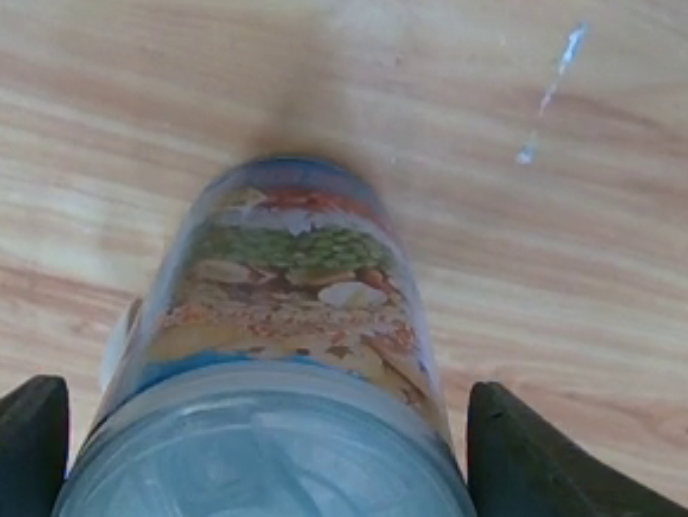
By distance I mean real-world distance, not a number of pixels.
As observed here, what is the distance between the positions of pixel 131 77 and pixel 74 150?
2.6cm

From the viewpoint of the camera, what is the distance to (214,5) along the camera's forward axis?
239mm

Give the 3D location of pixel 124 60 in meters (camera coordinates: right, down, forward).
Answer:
(-0.058, -0.052, 0.242)

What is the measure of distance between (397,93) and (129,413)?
152 millimetres

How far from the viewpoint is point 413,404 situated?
140 millimetres

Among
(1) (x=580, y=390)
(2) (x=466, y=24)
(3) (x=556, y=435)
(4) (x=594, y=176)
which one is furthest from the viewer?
(1) (x=580, y=390)

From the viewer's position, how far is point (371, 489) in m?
0.128

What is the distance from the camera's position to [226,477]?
127 millimetres

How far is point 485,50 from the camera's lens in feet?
0.840

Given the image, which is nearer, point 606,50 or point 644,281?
point 606,50

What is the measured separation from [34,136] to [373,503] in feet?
0.530

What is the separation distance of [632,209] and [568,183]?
0.078ft

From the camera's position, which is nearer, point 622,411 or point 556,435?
point 556,435

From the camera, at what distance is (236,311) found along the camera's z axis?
15.5cm

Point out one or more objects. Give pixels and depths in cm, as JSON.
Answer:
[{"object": "tall slim can", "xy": [264, 432], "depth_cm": 12.6}]

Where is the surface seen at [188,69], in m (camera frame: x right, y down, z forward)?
(-0.041, -0.050, 0.245)

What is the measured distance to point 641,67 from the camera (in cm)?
26.5

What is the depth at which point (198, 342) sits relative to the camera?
14.5 cm
